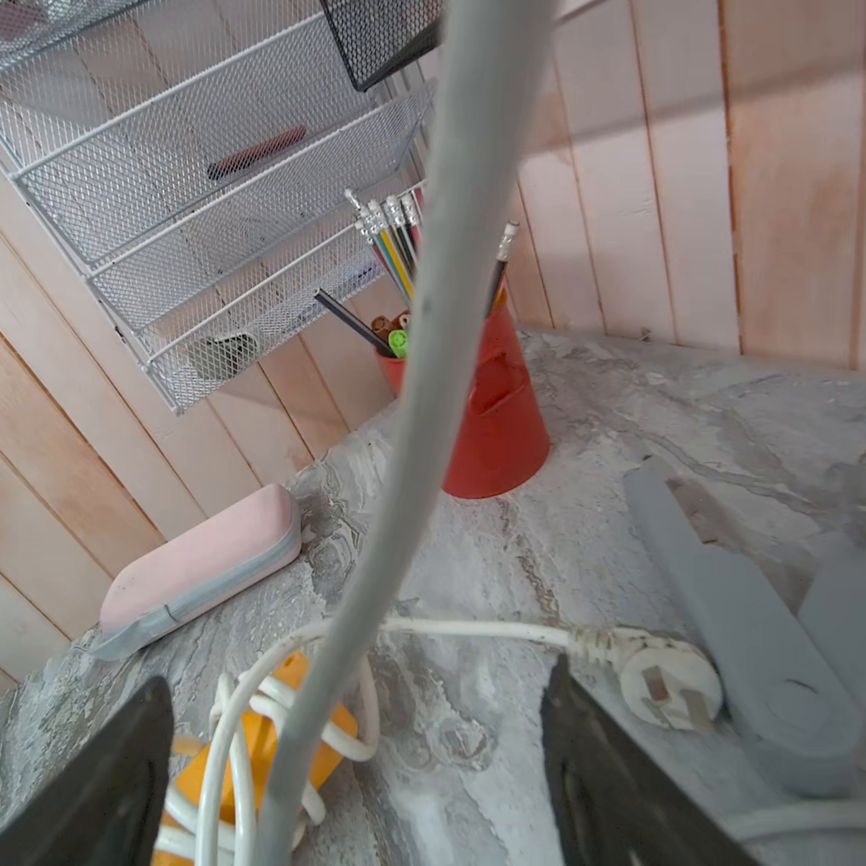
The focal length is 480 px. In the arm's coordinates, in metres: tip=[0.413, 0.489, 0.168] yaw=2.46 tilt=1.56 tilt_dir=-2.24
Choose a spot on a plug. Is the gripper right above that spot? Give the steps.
Plug: at (667, 685)
Going straight down, the gripper lands: below the image
Error right in the image ~ 0.072 m
Error up in the image ~ 0.067 m
Image right, in the arm's axes = (cos(yaw), sin(yaw)) = (cos(2.46), sin(2.46)) = (-0.777, 0.630)
Image up, in the arm's axes = (-sin(yaw), cos(yaw)) = (-0.630, -0.777)
Move = error right * image right + error up * image up = 0.072 * (-0.777, 0.630) + 0.067 * (-0.630, -0.777) = (-0.098, -0.007) m
Goal = tip + move = (0.413, 0.489) + (-0.098, -0.007) = (0.315, 0.482) m
Distance to move = sqrt((-0.098)**2 + (-0.007)**2) = 0.098 m
Lined up (within 0.02 m)? 0.098 >= 0.02, so no
